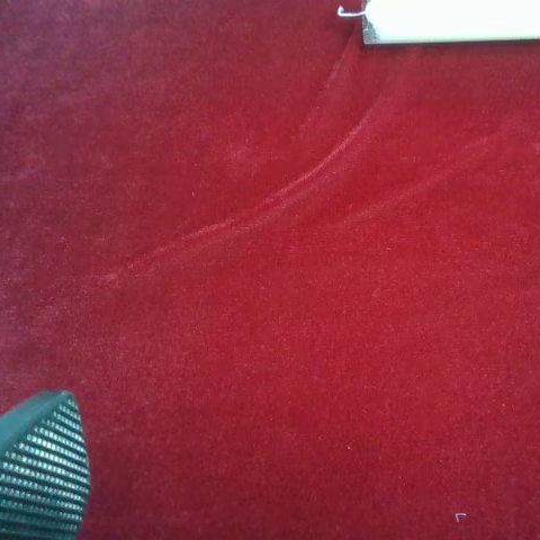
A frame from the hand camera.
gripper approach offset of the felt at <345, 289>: 0.282 m.
